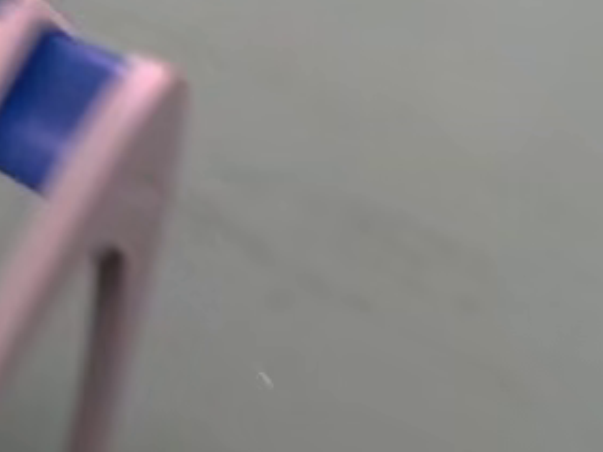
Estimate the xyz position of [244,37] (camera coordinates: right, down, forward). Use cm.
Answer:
(-5.3, -16.8, 78.0)

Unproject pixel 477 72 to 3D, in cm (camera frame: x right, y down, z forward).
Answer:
(13.8, -12.1, 70.2)

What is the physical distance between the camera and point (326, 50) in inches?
29.52

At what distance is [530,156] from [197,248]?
0.992ft

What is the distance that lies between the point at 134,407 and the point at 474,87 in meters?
0.425

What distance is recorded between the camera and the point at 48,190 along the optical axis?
0.353 metres

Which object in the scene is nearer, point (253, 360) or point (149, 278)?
point (149, 278)

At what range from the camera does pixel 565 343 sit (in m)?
0.664

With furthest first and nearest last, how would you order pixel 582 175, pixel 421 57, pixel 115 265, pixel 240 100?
pixel 240 100, pixel 421 57, pixel 582 175, pixel 115 265

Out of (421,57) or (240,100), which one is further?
(240,100)

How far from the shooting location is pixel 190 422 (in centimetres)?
77.7

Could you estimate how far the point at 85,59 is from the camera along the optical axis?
1.208 feet

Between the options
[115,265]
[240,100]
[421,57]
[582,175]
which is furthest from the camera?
[240,100]

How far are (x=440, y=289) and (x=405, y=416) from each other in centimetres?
10.9

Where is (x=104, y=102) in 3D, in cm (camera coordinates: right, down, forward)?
(-8.3, -5.1, 35.4)

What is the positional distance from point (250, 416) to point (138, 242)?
1.366 feet

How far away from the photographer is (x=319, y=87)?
2.462ft

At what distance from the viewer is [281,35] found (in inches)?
30.17

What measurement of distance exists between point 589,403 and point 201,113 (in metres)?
0.416

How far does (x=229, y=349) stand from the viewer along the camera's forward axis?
0.767 meters

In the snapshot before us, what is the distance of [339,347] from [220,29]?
1.014 ft

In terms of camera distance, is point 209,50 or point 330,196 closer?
point 330,196

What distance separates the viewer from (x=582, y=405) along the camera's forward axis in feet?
2.152
